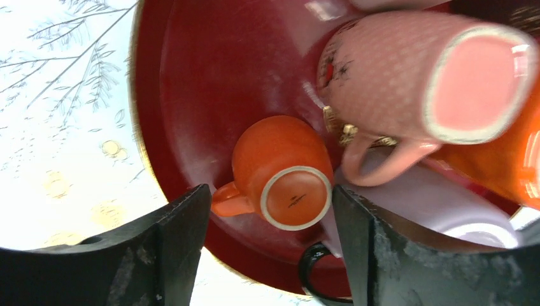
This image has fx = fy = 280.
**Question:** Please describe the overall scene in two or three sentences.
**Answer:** Several small mugs in orange, pink and pale lilac lie in a dark red container, which rests on a white surface with a plant-like pattern. The two black fingers of a gripper extend into view from the lower edge, near an orange mug. A black loop is also visible at the bottom of the container.

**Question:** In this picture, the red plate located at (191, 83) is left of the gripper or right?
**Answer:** To grasp the red plate located at (191, 83), the jaws have to slide left.

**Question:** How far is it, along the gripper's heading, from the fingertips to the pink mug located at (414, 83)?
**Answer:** To be level with the pink mug located at (414, 83), the gripper must still advance 0.7 cm.

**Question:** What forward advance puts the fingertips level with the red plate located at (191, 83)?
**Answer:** The forward distance from the fingertips along the gripper's axis to the red plate located at (191, 83) is 6.0 cm.

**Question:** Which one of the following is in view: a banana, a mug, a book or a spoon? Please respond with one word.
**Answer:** Mug

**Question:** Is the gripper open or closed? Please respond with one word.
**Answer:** Open

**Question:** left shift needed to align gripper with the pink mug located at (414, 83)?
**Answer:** no

